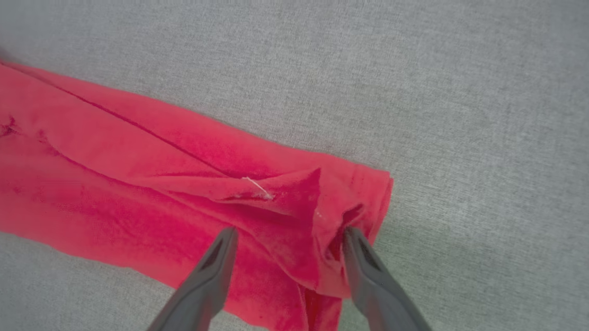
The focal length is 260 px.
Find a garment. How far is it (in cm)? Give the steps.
Location: (110, 176)
Edges: (112, 264), (169, 105)
Span in pixels = √((169 - 112)² + (264 - 105)²) = 169 px
True span ≈ 11.1 cm
Distance from the camera = focal length × true span / span in pixels = 260 × 11.1 / 169 = 17.1 cm
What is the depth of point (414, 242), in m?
0.146
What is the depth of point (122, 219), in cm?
16.7
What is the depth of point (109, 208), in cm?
17.0
